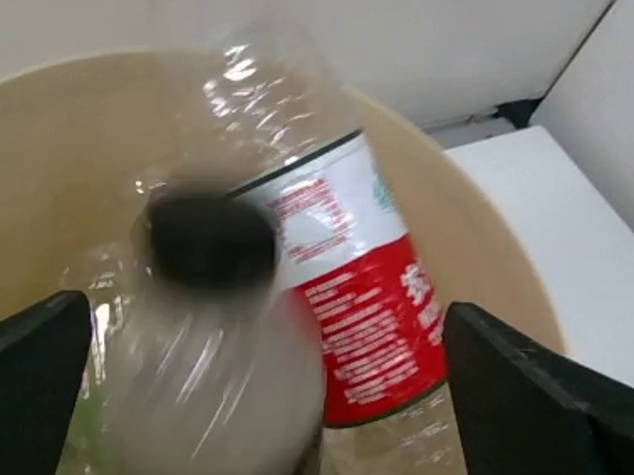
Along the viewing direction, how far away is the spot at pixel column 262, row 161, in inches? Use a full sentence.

The spot at pixel column 262, row 161 appears at a camera distance of 8.4 inches.

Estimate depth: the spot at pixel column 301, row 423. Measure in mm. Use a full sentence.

The spot at pixel column 301, row 423 is at a depth of 200 millimetres.

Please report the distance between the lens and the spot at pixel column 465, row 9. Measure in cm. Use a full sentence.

The camera sees the spot at pixel column 465, row 9 at a depth of 53.4 centimetres.

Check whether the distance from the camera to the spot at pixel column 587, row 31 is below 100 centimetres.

Yes

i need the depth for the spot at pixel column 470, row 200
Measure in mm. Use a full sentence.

The distance between the lens and the spot at pixel column 470, row 200 is 260 millimetres.

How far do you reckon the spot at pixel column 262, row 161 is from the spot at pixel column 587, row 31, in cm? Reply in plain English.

Straight-line distance, the spot at pixel column 262, row 161 to the spot at pixel column 587, row 31: 54.1 centimetres.

